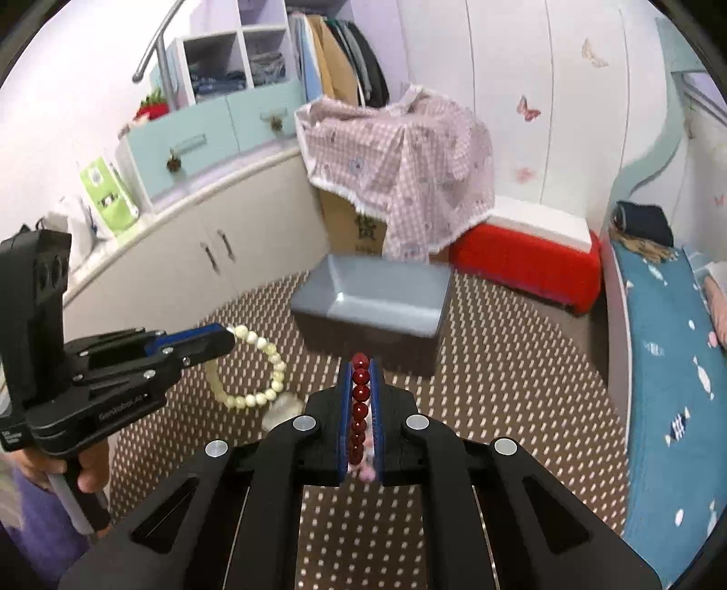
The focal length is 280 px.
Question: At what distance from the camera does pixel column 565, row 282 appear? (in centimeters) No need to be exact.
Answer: 103

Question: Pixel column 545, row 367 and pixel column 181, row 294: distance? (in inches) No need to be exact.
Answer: 36

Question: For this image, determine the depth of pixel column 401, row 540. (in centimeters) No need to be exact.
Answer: 15

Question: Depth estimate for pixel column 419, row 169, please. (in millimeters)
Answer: 784

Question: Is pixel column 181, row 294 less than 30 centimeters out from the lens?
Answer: No

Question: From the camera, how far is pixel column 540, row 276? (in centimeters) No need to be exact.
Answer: 110

